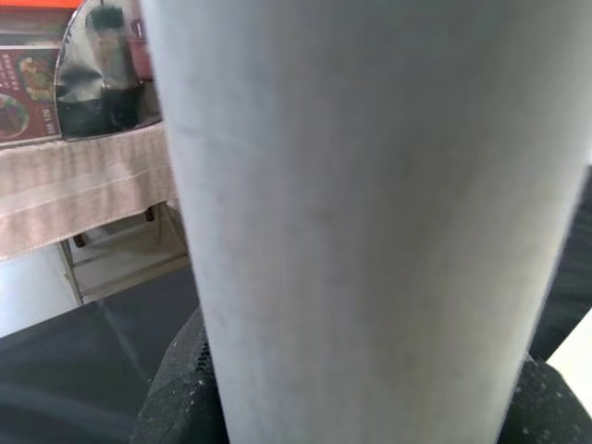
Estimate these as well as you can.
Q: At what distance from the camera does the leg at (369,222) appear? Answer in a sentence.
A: It's about 1.8 inches away.
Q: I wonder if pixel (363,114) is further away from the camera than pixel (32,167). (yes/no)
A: no
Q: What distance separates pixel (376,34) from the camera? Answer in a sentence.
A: The depth is 1.4 inches.
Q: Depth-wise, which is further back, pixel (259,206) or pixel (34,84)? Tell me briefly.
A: Pixel (34,84), I'd say.
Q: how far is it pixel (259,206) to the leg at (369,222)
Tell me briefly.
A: About 0.5 inches apart.
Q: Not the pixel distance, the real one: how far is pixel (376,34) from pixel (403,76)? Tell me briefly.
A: Straight line: 0.2 inches.
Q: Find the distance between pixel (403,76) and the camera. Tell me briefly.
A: Approximately 1.5 inches.
